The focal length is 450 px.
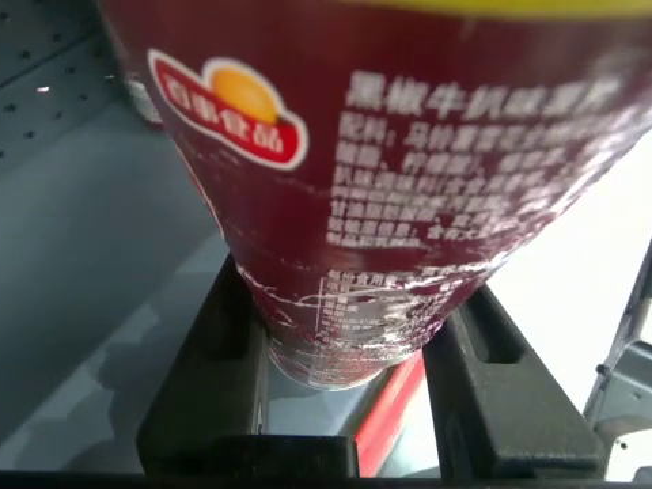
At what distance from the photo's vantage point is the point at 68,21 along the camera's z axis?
0.958 feet

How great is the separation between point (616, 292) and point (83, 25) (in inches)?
21.31

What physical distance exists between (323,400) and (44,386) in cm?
14.8

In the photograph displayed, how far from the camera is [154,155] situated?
326mm

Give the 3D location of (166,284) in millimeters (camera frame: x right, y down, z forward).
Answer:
(-97, 24, 267)

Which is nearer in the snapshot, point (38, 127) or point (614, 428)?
point (38, 127)

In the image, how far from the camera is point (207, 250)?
0.283m

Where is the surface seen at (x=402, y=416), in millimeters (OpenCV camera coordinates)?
(43, 96, 249)

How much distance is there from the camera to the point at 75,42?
30.4cm

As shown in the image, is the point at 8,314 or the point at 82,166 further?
the point at 82,166

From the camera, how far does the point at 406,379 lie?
0.811 feet

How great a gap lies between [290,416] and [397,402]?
0.194 feet

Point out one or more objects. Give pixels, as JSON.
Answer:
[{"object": "can", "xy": [414, 163]}]

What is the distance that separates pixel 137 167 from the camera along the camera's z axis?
0.318 metres

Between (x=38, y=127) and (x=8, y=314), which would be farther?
(x=38, y=127)

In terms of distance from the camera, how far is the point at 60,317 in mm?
248

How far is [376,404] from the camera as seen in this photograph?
0.240 metres

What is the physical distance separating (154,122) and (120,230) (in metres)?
0.104
